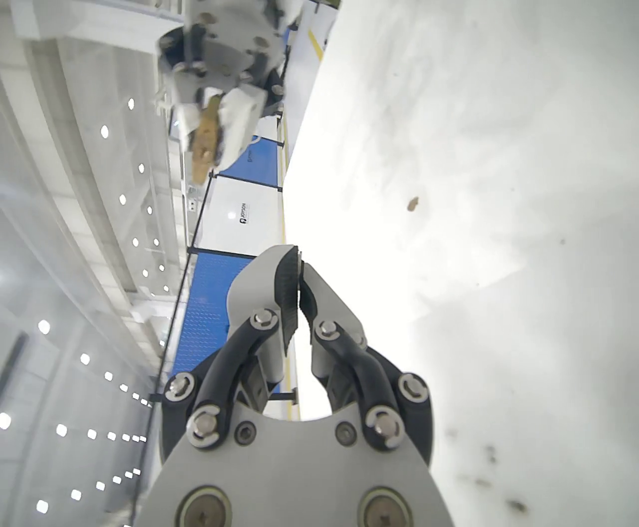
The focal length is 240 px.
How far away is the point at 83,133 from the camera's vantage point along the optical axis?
3585mm

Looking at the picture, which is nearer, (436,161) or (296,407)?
(436,161)

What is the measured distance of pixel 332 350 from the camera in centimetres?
8.1

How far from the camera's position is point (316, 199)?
0.465 metres

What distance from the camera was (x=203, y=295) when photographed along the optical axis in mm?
2392

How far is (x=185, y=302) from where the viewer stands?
2.373m

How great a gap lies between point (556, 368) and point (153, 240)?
256.13 inches

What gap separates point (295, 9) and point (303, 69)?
4443 millimetres

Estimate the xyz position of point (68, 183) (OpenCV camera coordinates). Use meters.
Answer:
(-3.705, -1.317, 3.529)

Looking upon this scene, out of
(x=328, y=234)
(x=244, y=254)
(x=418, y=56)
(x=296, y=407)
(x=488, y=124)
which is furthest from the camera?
(x=244, y=254)

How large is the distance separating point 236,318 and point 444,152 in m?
0.201

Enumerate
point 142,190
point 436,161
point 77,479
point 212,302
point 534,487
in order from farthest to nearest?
point 142,190, point 77,479, point 212,302, point 436,161, point 534,487

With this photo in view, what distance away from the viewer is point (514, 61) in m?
0.136

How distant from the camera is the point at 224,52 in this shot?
6.06 inches

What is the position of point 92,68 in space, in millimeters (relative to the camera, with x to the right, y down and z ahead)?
(-3216, -3039, 3279)

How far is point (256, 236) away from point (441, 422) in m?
3.105

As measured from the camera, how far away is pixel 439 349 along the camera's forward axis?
0.163 metres

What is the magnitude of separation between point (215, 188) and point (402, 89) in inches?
139.49

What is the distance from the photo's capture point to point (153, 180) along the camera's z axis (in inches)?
207.74

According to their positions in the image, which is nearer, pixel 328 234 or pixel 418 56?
pixel 418 56

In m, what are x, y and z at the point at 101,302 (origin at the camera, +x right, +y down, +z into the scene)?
(-3.996, 0.710, 4.582)

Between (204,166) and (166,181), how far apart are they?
6313 mm

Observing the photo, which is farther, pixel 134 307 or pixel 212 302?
pixel 134 307
